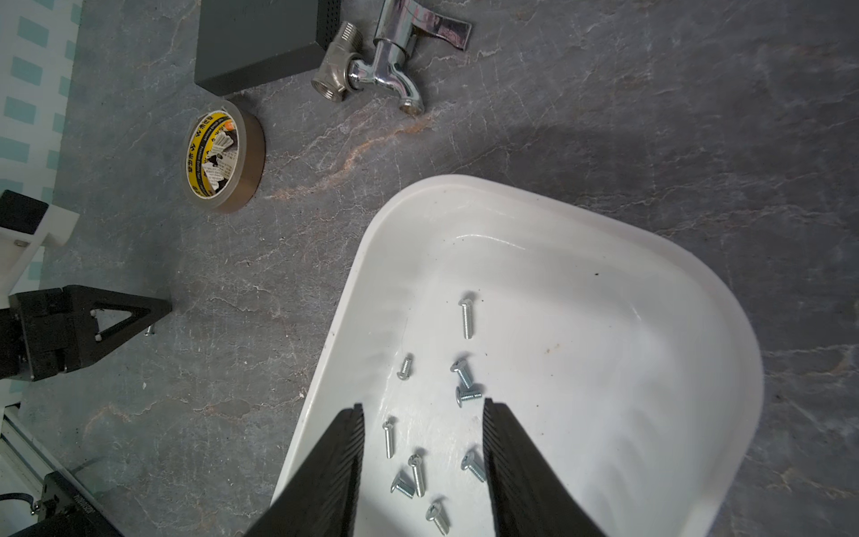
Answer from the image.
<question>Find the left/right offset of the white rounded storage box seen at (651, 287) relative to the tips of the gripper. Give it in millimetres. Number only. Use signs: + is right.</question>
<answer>+101</answer>
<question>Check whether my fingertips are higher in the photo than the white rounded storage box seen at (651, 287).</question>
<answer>no</answer>
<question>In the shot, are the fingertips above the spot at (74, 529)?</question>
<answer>yes</answer>
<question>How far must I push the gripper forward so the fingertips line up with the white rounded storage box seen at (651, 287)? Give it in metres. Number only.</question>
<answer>0.053</answer>
